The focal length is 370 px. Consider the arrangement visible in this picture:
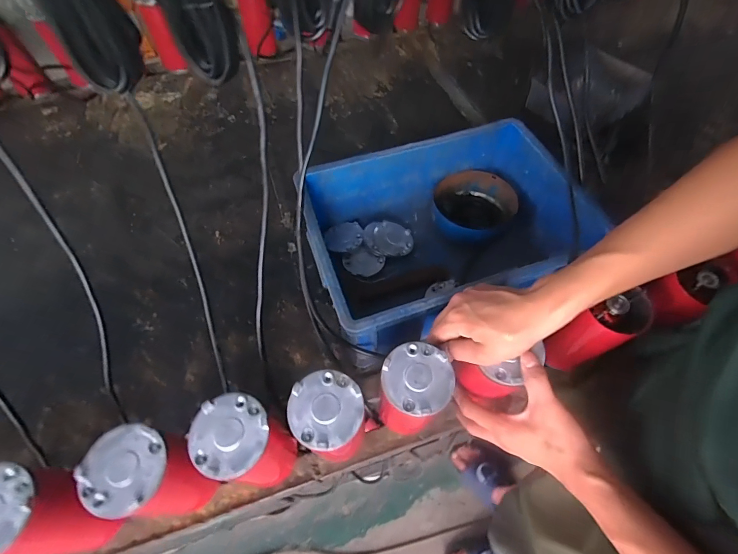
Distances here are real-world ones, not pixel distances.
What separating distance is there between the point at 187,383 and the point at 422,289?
395 millimetres

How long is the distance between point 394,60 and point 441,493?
51.57 inches

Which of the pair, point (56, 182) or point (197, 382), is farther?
point (56, 182)

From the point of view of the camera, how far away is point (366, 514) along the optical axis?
116.2 centimetres

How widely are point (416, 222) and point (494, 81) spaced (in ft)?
1.921

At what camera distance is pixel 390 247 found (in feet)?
2.141

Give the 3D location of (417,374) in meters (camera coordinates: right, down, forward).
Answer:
(0.051, 0.101, 0.390)

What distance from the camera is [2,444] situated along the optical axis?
51.9 cm

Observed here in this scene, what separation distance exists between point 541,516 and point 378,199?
559 millimetres

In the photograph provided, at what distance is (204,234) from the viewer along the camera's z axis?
0.709 metres

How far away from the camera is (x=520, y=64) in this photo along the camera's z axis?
3.423 feet

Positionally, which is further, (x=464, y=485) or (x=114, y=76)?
(x=464, y=485)

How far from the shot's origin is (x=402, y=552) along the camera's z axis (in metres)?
1.121

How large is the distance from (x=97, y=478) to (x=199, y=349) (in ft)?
0.851

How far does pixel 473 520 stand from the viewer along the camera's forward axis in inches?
45.81

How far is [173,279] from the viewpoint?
666 mm

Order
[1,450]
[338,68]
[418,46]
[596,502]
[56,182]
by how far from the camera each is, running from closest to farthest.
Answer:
[596,502] < [1,450] < [56,182] < [338,68] < [418,46]

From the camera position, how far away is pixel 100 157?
0.854 metres

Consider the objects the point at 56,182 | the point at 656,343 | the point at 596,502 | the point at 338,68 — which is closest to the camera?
the point at 596,502

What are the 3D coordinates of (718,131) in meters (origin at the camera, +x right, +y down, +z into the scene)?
(0.790, -0.329, 0.846)

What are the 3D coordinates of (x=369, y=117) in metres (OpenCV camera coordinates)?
(0.002, -0.392, 0.920)

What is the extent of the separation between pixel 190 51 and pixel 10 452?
58.0 centimetres

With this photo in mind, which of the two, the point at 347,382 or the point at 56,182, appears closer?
the point at 347,382
